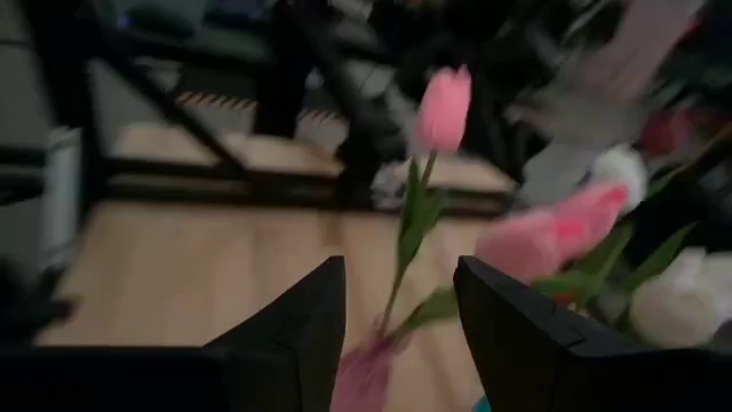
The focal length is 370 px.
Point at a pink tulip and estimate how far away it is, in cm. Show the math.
Location: (446, 101)
Edges: (421, 103), (467, 112)
Apparent size = √((467 - 421)² + (112 - 103)²) = 47 px
Physical size ≈ 2.8 cm
Depth = focal length × physical size / apparent size = 370 × 2.8 / 47 = 22.0 cm
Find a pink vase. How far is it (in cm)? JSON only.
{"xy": [367, 362], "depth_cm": 35.2}
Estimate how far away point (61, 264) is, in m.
0.40
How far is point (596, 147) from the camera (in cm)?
348.4
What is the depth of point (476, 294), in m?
0.09
